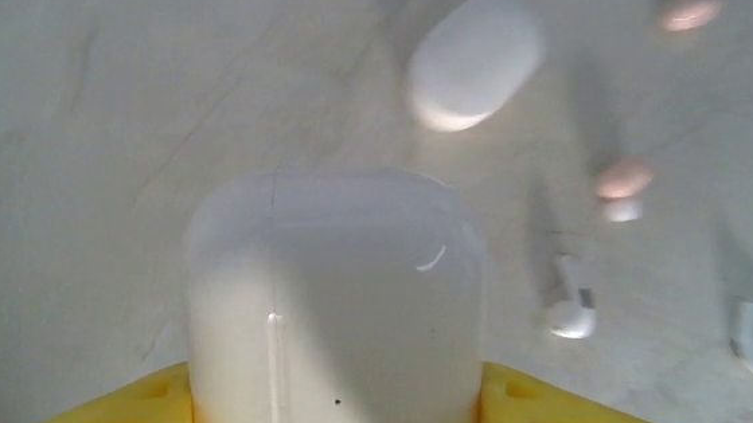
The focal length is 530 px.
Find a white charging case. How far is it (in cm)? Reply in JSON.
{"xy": [336, 285], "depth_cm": 6.8}
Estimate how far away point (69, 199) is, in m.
0.21
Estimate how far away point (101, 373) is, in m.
0.20
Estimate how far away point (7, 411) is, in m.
0.19
